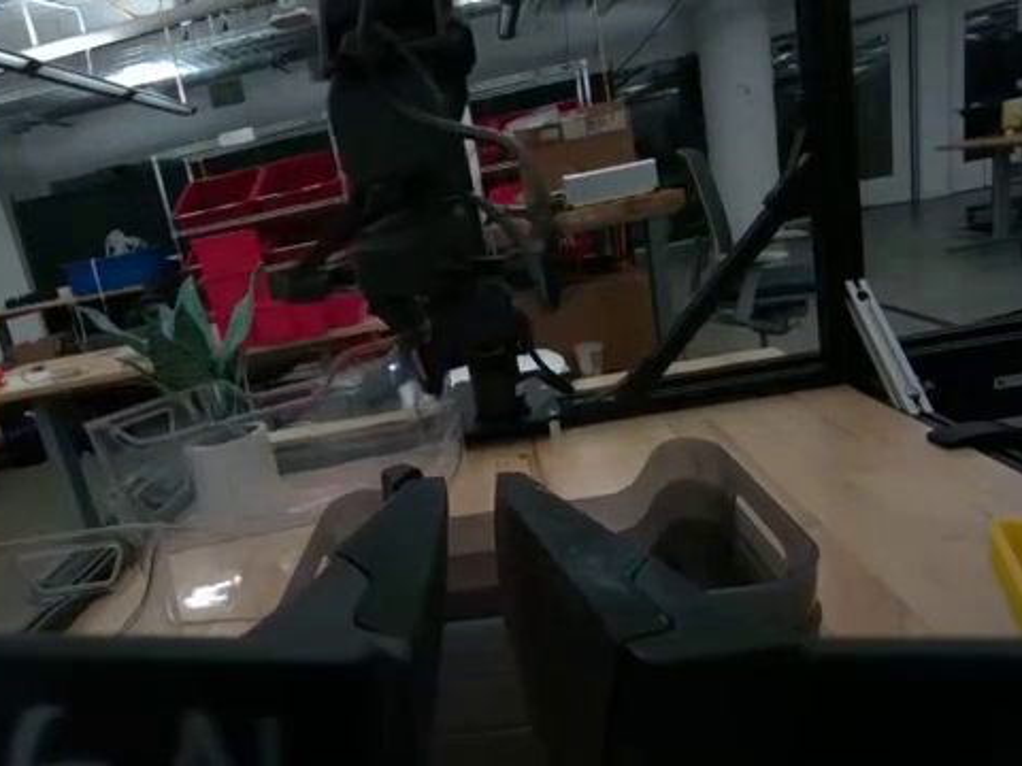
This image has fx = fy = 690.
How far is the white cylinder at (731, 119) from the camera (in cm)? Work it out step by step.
True span ≈ 37.4 cm
Edges: (705, 121), (773, 116)
Span in the image = √((773 - 705)² + (121 - 116)²) = 68 px
Distance = focal length × true span / span in the image = 690 × 37.4 / 68 = 379.5 cm
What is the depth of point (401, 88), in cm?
35.4
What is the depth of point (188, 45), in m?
4.55
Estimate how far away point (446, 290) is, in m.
0.42
